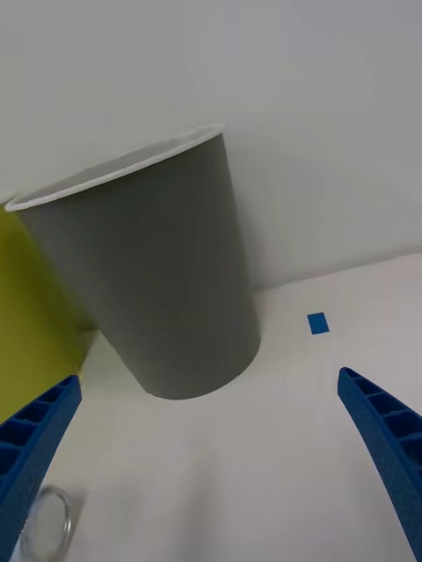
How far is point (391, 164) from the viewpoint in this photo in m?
0.411

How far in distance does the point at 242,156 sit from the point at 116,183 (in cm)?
22.1

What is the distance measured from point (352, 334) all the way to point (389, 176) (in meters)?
0.204

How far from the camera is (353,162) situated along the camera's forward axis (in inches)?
16.22

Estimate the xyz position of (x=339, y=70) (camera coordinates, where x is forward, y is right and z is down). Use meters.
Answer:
(0.362, 0.138, -0.225)

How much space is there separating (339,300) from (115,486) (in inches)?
12.27

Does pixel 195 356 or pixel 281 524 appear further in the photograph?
pixel 195 356

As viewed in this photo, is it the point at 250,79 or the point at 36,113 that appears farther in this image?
the point at 36,113

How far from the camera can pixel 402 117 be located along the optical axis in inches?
15.10

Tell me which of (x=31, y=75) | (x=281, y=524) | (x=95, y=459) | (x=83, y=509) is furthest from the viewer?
(x=31, y=75)

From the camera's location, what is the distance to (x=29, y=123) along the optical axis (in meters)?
0.404

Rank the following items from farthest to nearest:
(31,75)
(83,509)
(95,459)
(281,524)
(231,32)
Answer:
(31,75)
(231,32)
(95,459)
(83,509)
(281,524)

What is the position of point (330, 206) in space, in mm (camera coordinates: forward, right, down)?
(441, 154, -96)

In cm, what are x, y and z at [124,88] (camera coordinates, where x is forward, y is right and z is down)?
(38.1, -9.5, -21.6)

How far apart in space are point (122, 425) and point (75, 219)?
0.217 meters

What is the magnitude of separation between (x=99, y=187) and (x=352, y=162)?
31.4 cm

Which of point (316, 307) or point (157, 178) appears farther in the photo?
point (316, 307)

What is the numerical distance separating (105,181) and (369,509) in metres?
0.276

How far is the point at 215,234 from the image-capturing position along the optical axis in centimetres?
29.7

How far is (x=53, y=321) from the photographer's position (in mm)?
423

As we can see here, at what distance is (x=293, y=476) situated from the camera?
0.253 meters

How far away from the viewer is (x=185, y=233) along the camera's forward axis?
27.6 cm

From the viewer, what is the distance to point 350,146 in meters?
0.402
